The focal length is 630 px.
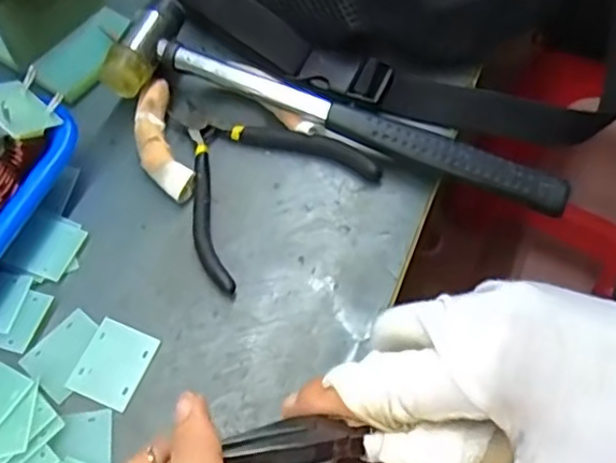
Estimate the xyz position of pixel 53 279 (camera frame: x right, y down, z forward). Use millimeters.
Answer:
(-122, 23, 301)

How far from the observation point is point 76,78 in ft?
1.20

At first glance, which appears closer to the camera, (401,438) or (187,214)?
(401,438)

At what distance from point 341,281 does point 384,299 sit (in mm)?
22

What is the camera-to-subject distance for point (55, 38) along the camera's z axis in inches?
14.35

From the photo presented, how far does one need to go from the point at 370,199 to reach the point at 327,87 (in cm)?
7.4

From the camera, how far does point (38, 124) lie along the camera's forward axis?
0.31 m

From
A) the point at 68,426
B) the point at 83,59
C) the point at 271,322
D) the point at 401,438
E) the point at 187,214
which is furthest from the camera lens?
the point at 83,59

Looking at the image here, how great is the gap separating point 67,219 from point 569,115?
0.902ft

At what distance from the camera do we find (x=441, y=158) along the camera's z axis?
32.1 cm

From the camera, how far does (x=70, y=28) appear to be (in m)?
0.37

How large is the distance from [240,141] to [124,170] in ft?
0.21

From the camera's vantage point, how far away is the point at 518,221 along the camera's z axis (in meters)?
1.06

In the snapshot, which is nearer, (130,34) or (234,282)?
(234,282)

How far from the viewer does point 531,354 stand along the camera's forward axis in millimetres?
176

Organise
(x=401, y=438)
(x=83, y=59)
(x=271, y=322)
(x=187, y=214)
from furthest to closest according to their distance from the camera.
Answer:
(x=83, y=59)
(x=187, y=214)
(x=271, y=322)
(x=401, y=438)

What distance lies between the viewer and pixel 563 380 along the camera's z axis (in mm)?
172

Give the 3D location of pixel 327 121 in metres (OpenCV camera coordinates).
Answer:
(0.010, -0.058, 0.332)

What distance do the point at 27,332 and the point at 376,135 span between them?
193 mm

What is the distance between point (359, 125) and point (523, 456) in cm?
19.2

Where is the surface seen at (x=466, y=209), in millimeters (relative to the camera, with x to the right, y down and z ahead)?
(262, -37, 1050)

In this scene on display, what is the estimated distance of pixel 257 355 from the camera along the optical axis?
0.28 meters

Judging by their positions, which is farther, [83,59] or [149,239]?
[83,59]
